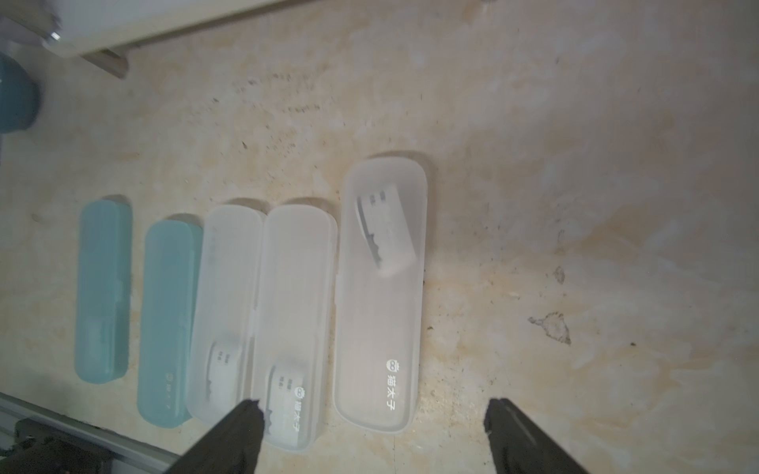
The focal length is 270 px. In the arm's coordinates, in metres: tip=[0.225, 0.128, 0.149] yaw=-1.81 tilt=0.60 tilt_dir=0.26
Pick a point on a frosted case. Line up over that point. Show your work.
Frosted case: at (378, 295)
Going straight down, the gripper lands at: (427, 321)
Error right in the picture ~ -0.044 m
Error up in the picture ~ 0.019 m
Picture right, in the arm's axes = (cos(yaw), sin(yaw)) = (cos(-1.81), sin(-1.81)) = (-0.237, -0.972)
Picture up, in the arm's axes = (-sin(yaw), cos(yaw)) = (0.972, -0.237)
Move = error right * picture right + error up * picture up = -0.044 * (-0.237, -0.972) + 0.019 * (0.972, -0.237) = (0.029, 0.038) m
Goal = tip + move = (0.225, 0.128) + (0.029, 0.038) = (0.254, 0.166) m
Length of the move = sqrt(0.029**2 + 0.038**2) = 0.048 m
Lined up already (within 0.02 m)? 0.048 >= 0.02, so no
